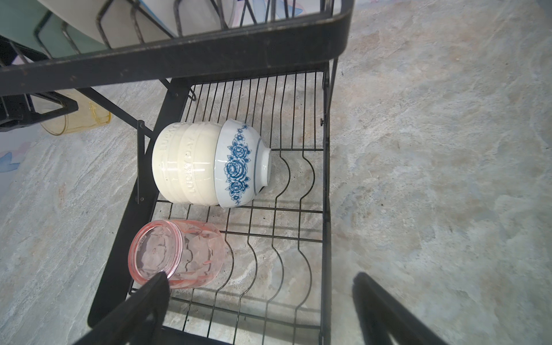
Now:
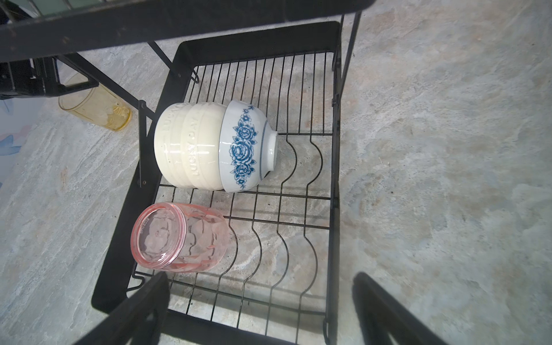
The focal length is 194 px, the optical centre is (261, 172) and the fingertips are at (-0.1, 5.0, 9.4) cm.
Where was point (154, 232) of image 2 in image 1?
[151, 249]
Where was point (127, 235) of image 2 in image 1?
[125, 253]
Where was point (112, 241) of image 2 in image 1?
[109, 257]
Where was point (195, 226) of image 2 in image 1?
[192, 242]
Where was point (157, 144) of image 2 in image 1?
[154, 162]
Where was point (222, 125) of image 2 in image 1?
[217, 144]
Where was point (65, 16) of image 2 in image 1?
[73, 60]
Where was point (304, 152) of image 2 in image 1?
[297, 167]
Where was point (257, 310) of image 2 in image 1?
[253, 325]
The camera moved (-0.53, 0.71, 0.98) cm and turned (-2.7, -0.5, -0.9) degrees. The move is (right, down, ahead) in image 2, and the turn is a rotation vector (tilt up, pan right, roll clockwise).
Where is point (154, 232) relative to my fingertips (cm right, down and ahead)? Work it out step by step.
In image 1: (151, 249)
Lens distortion: small
Corrected for the turn = (151, 249) rotated by (2.7, 0.5, 0.9) degrees = (154, 237)
Disparity in y = 237 - 232 = 5 px, too small to triangulate
Estimated depth ≈ 20.3 cm
Right of the camera ≈ -11.1 cm
Down from the camera ≈ 5.9 cm
Offset = (right, down, depth) - fingertips = (-11.1, 5.9, 20.3) - (-0.1, 5.0, 9.4) = (-11.0, 0.9, 10.9) cm
Is that point where the fingertips would close? no
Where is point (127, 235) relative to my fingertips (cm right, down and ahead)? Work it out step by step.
In image 1: (125, 253)
Lens distortion: small
Corrected for the turn = (125, 253) rotated by (2.7, 0.5, 0.9) degrees = (129, 240)
Disparity in y = 240 - 235 = 5 px, too small to triangulate
Estimated depth ≈ 27.8 cm
Right of the camera ≈ -19.1 cm
Down from the camera ≈ 8.4 cm
Offset = (right, down, depth) - fingertips = (-19.1, 8.4, 27.8) - (-0.1, 5.0, 9.4) = (-19.0, 3.4, 18.4) cm
Is that point where the fingertips would close? no
